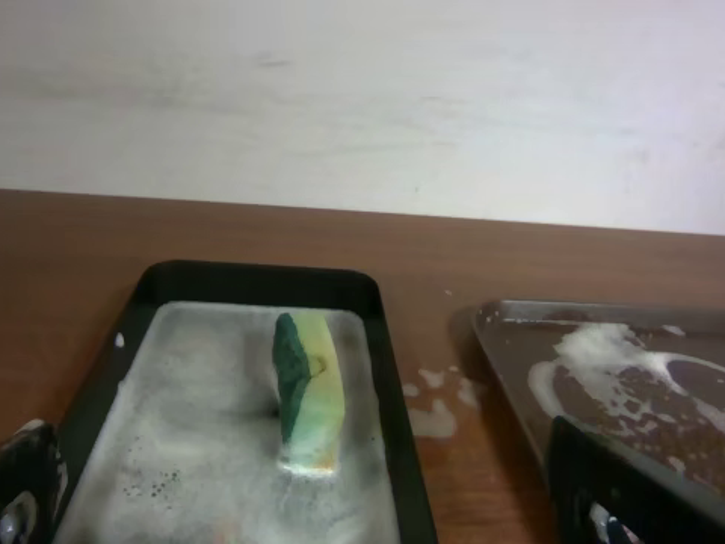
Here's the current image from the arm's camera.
What is the projected distance from the fingertips to the sponge along the approach direction in meters?
Answer:
The forward offset of the sponge from the gripper's fingertips along the gripper's axis is 0.181 m.
